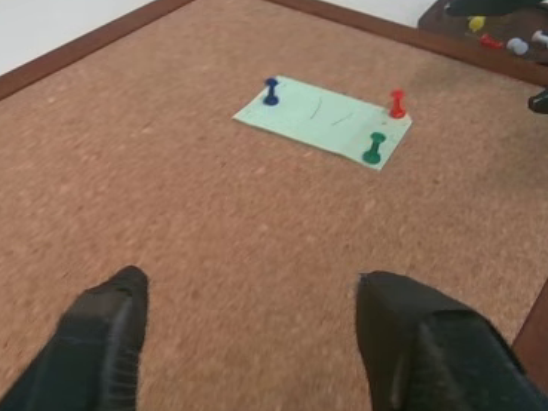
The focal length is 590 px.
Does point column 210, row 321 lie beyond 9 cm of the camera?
Yes.
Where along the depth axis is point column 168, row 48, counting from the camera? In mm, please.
Approx. 343 mm.
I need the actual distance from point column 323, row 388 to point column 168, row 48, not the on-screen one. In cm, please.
Approx. 23.4 cm.
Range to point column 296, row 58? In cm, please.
Approx. 34.1 cm.
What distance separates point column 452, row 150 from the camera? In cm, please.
Approx. 28.1 cm.
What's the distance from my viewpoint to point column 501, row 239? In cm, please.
Approx. 23.7 cm.
